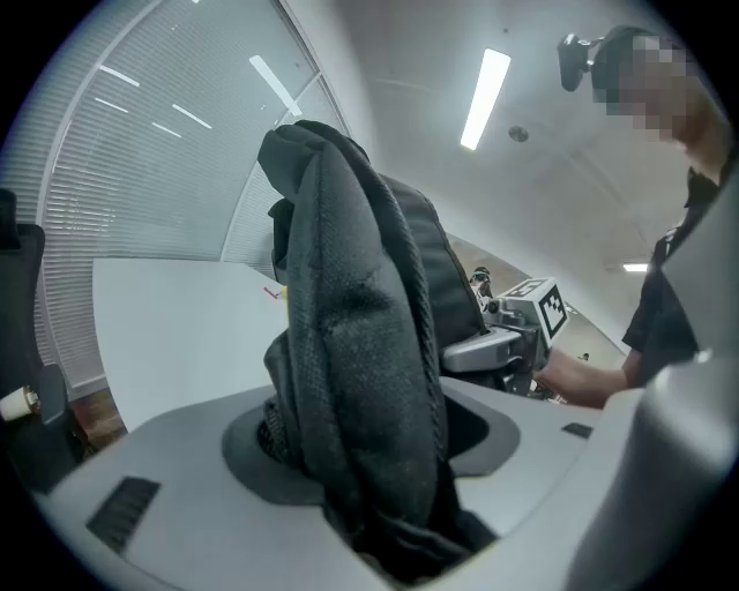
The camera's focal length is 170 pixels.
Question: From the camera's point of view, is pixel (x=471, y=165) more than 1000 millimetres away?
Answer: Yes

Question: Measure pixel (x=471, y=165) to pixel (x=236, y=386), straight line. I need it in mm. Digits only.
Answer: 3477

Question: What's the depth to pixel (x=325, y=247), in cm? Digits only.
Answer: 7

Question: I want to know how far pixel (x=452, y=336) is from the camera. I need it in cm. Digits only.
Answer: 17

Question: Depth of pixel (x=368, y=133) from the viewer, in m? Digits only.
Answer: 1.72

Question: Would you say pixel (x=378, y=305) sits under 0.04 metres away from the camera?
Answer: No

